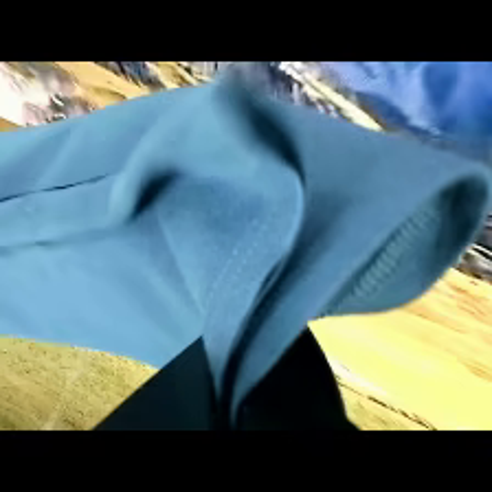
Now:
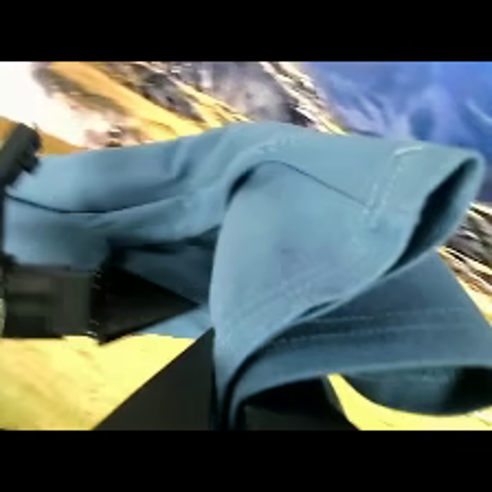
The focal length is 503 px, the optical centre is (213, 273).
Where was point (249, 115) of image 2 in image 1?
[215, 76]
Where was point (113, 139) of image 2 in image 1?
[57, 113]
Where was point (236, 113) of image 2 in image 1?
[198, 74]
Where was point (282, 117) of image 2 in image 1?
[255, 77]
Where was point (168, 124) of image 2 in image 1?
[119, 92]
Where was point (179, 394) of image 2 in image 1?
on the gripper
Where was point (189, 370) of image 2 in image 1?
on the gripper
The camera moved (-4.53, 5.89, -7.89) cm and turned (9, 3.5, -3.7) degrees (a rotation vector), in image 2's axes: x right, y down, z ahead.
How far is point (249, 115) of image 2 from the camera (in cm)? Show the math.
Match in image 1: (215, 76)
Lens distortion: small
Corrected for the turn = (215, 76) rotated by (-9, -3.5, 3.7) degrees = (194, 162)
Parallax in x = 194 - 249 = -55 px
Pixels from centre = 194 - 213 = -19 px
Depth = (focal length * move right - pixels from centre * move ahead) / parallax = (503 * (-4.53) - (-19) * (-7.89)) / (-55) = (-2278.59 - 149.91) / (-55) = -2428.5 / (-55) = 44.2 cm
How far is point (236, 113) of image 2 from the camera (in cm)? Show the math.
Match in image 1: (198, 74)
Lens distortion: small
Corrected for the turn = (198, 74) rotated by (-9, -3.5, 3.7) degrees = (178, 159)
Parallax in x = 178 - 236 = -58 px
Pixels from centre = 178 - 213 = -35 px
Depth = (focal length * move right - pixels from centre * move ahead) / parallax = (503 * (-4.53) - (-35) * (-7.89)) / (-58) = (-2278.59 - 276.15) / (-58) = -2554.74 / (-58) = 44.0 cm
